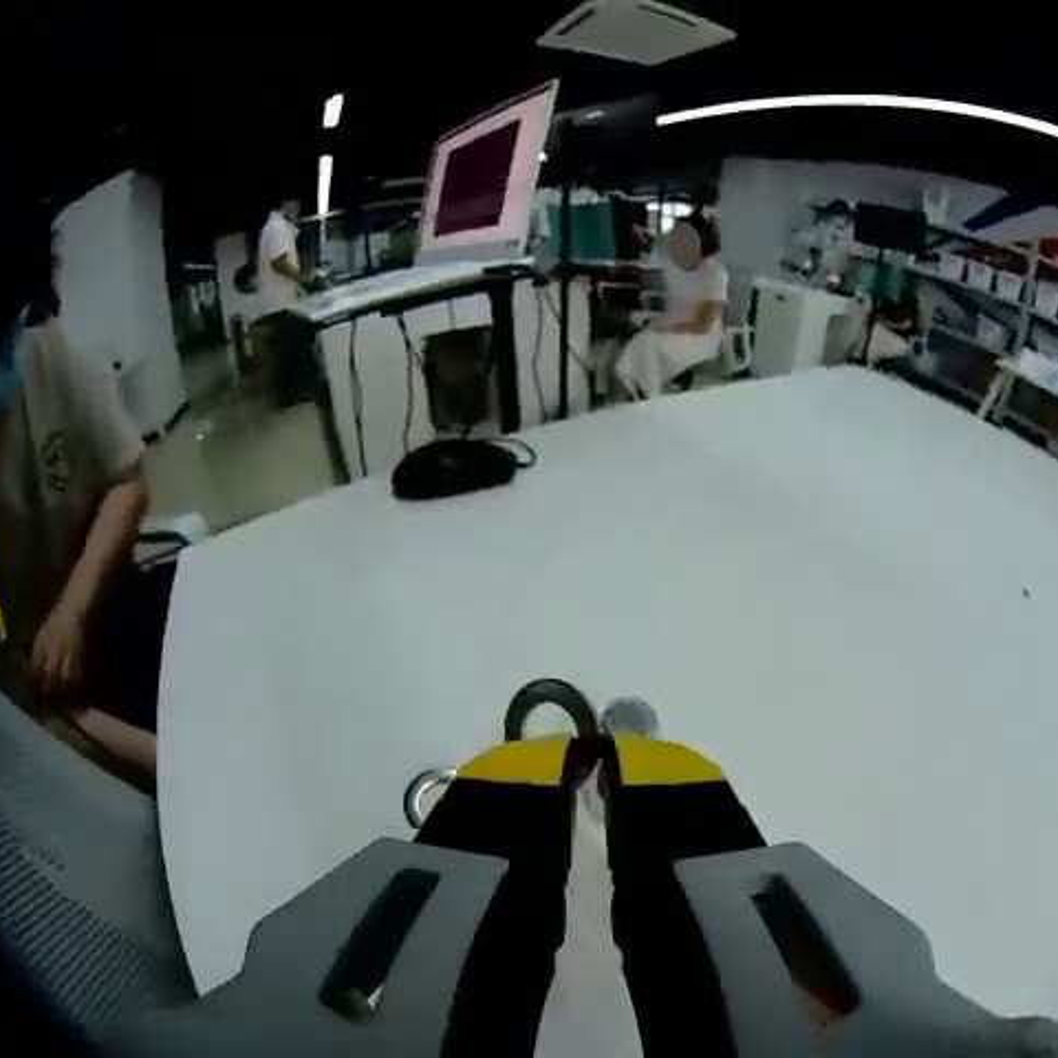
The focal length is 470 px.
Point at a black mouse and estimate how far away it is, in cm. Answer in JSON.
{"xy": [444, 468], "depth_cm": 39.3}
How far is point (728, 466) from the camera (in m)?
0.440
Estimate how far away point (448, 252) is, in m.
0.587
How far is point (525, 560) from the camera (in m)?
0.323
